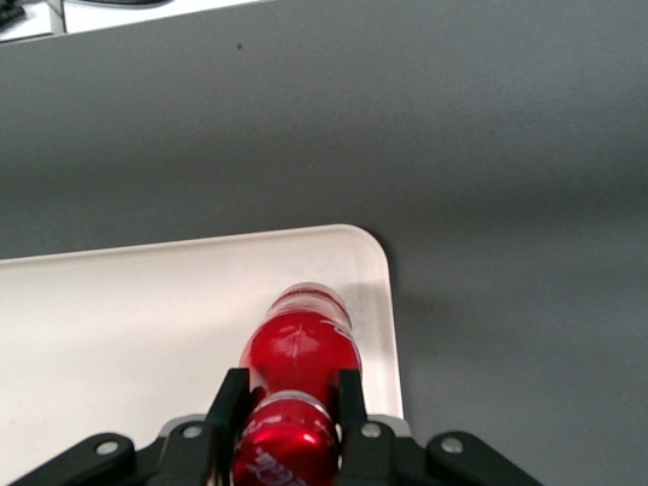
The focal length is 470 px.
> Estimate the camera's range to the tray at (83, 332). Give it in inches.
13.7 inches
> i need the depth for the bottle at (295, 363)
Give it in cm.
14.5 centimetres
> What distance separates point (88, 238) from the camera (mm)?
349 millimetres
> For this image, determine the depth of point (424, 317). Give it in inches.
13.3 inches
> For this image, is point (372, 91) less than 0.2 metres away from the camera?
No
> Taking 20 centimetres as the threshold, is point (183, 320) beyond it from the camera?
Yes
